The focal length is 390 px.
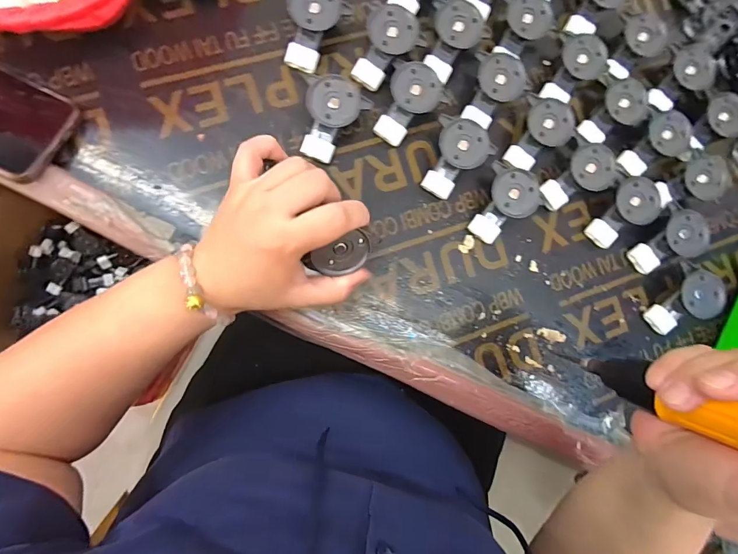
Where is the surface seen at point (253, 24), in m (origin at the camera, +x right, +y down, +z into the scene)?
(-0.103, -0.226, 0.348)

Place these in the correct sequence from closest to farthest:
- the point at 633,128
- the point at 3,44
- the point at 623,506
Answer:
1. the point at 623,506
2. the point at 3,44
3. the point at 633,128

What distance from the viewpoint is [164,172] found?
1.077 ft

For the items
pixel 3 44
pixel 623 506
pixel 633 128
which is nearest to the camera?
pixel 623 506

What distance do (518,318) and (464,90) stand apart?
226 mm

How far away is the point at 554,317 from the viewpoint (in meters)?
0.369

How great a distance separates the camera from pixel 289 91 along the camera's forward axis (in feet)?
1.131

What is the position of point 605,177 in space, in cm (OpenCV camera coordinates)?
(21.6, -9.1, 35.6)

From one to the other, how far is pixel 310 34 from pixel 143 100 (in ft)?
0.506

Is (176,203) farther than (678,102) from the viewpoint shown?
No

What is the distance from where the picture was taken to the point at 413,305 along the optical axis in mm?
352

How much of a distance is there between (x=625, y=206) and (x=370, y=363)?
27.7 centimetres

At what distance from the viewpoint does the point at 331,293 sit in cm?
28.6

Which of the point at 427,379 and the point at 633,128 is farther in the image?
the point at 633,128

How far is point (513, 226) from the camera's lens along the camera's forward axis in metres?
0.367

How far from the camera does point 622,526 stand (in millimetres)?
270

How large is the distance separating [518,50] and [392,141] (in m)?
0.152

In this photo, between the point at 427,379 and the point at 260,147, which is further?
the point at 427,379

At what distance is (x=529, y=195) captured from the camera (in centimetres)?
34.4

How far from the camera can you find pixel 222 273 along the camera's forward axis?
0.269 m

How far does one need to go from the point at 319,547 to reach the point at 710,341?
1.356 feet

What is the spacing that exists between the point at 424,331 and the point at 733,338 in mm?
295

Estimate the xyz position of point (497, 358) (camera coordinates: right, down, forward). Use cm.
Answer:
(11.9, 7.6, 36.1)
